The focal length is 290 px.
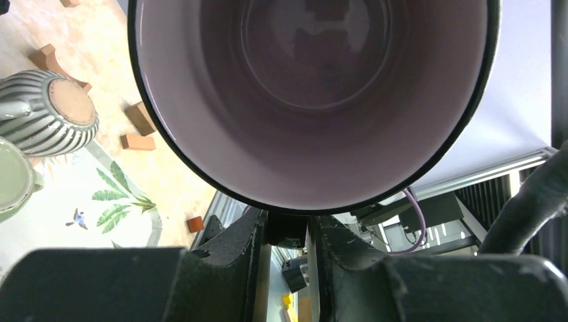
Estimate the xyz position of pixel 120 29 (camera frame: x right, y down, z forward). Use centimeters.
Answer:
(-36.7, -28.7, 62.3)

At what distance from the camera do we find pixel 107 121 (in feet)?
1.639

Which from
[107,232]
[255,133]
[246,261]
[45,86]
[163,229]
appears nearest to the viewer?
[246,261]

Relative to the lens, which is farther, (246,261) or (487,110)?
(487,110)

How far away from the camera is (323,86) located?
0.427ft

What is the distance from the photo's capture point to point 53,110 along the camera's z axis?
1.043 feet

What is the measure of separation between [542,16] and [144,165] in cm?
96.4

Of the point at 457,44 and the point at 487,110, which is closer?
the point at 457,44

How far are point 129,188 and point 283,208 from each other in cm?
47.3

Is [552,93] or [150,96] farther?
[552,93]

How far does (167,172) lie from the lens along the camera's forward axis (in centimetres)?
61.2

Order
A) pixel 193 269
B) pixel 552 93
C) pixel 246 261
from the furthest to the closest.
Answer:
1. pixel 552 93
2. pixel 246 261
3. pixel 193 269

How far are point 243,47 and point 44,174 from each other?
0.375 metres

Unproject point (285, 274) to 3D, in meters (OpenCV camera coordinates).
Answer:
(-0.011, 0.413, 1.059)

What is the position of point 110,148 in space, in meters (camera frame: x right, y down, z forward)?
(-0.302, -0.021, 0.486)

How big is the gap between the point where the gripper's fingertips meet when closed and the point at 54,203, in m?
0.362

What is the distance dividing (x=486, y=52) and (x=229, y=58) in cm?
9.3

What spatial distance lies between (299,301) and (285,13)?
1.184 m

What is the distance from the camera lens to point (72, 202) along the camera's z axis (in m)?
0.382

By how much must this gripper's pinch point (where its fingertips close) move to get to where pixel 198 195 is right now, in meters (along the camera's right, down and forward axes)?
(-0.219, 0.064, 0.555)

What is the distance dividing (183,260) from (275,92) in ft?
0.344

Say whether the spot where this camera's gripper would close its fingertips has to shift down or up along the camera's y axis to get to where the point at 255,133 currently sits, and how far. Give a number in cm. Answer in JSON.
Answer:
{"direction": "up", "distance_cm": 3.1}

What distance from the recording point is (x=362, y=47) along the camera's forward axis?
12.1 cm

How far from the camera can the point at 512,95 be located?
78.0 centimetres

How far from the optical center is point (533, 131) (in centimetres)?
83.0

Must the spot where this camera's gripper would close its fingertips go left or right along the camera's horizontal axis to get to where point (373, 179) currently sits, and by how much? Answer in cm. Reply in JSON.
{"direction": "right", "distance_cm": 2.8}

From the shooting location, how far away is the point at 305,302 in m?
1.150
